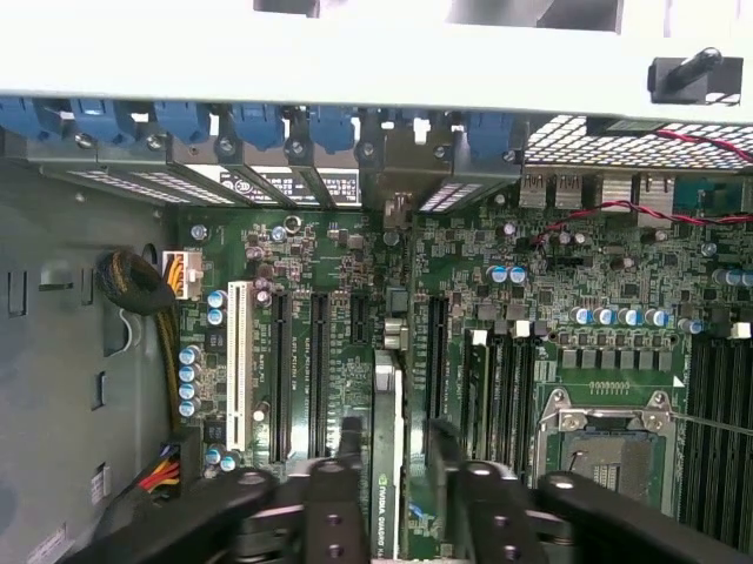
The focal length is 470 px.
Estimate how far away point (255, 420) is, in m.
0.238
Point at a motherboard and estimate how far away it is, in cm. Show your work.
Location: (555, 343)
Edges: (181, 382), (745, 374)
Size in pixels = √((745 - 181)² + (382 - 374)²) = 564 px
True size ≈ 29.9 cm
Depth = focal length · true size / size in pixels = 470 · 29.9 / 564 = 24.9 cm
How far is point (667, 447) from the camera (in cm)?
25.0
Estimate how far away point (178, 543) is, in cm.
7.7
